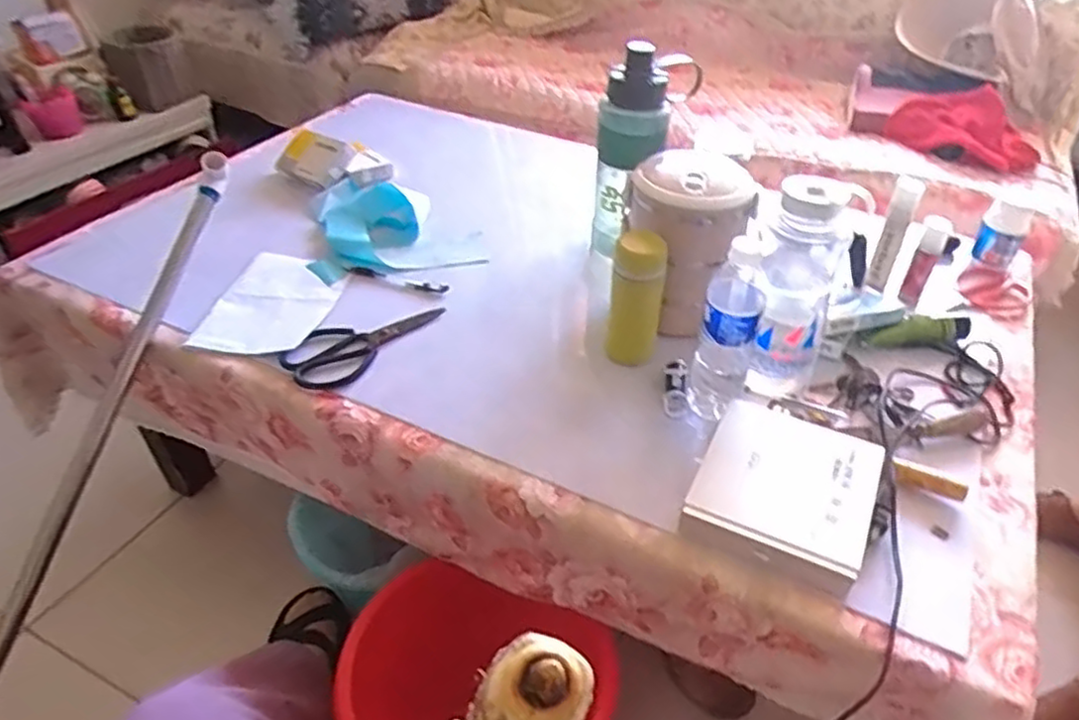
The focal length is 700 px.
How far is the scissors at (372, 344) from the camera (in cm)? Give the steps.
Opposite edges: (279, 363), (445, 308)
True span across the view ≈ 21.8 cm
Span in pixels = √((445 − 279)² + (363 − 308)²) = 175 px
Depth = focal length × true span ÷ span in pixels = 700 × 21.8 ÷ 175 = 87.2 cm
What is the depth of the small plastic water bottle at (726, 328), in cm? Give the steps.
Opposite edges: (750, 236), (705, 420)
True span across the view ≈ 20.1 cm
Span in pixels = √((750 − 705)² + (420 − 236)²) = 189 px
Depth = focal length × true span ÷ span in pixels = 700 × 20.1 ÷ 189 = 74.4 cm
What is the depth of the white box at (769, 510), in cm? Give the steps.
Opposite edges: (700, 463), (870, 529)
True span across the view ≈ 18.0 cm
Span in pixels = √((870 − 700)² + (529 − 463)²) = 182 px
Depth = focal length × true span ÷ span in pixels = 700 × 18.0 ÷ 182 = 69.2 cm
